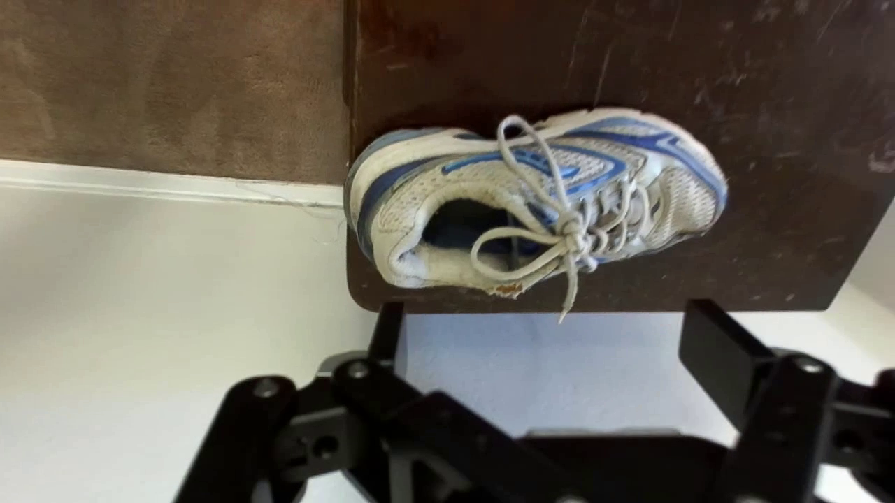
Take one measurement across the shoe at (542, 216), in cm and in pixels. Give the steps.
Real size ~ 25.9 cm
Edges: (354, 232), (725, 201)
Size in the image = sqrt((725 - 354)**2 + (232 - 201)**2) = 372 px
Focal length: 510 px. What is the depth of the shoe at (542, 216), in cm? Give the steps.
Distance = focal length * real size / size in the image = 510 * 25.9 / 372 = 35.5 cm
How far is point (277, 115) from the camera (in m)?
1.10
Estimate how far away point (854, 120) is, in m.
0.41
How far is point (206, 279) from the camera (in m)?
0.86
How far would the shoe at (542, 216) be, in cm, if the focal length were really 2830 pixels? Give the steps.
Distance = focal length * real size / size in the image = 2830 * 25.9 / 372 = 197.0 cm
